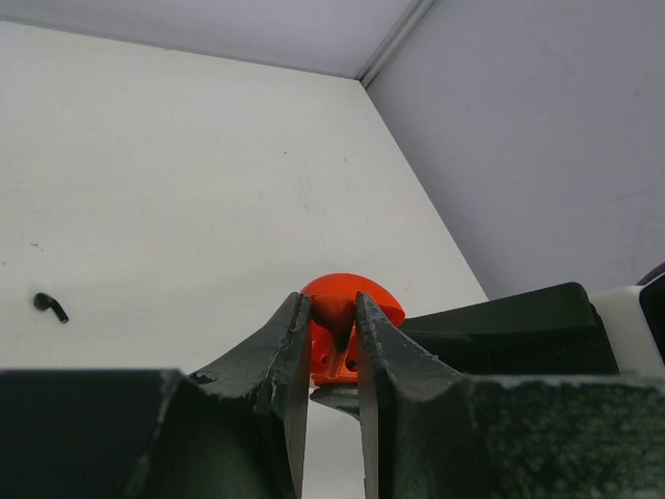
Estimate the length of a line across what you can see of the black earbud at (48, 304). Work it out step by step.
True size ≈ 2.8 cm
Endpoints: (35, 297), (66, 315)
Size in the image = √((66 - 35)² + (315 - 297)²) = 36 px
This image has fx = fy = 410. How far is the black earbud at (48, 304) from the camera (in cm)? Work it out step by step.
Distance from the camera = focal length · true size / size in the image = 410 · 2.8 / 36 = 31.9 cm
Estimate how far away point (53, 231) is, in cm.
37.6
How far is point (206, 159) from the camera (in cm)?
51.7
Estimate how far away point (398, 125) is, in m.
0.826
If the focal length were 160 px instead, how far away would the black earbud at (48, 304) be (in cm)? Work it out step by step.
Distance from the camera = focal length · true size / size in the image = 160 · 2.8 / 36 = 12.4 cm
